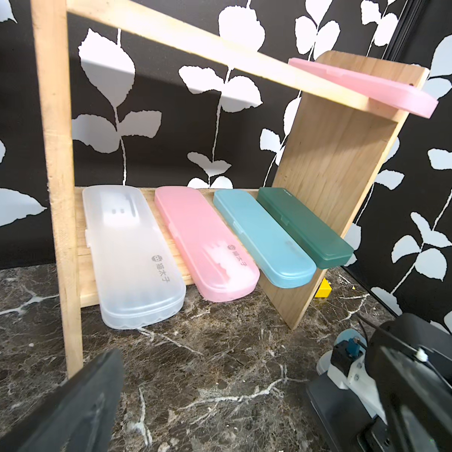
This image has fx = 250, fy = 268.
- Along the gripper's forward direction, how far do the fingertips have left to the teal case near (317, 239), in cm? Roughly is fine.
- 27 cm
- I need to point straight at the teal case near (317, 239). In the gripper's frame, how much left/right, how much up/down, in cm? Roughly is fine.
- Right by 10 cm / down by 11 cm
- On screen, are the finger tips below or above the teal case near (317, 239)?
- Below
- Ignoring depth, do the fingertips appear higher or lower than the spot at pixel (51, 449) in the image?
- Higher
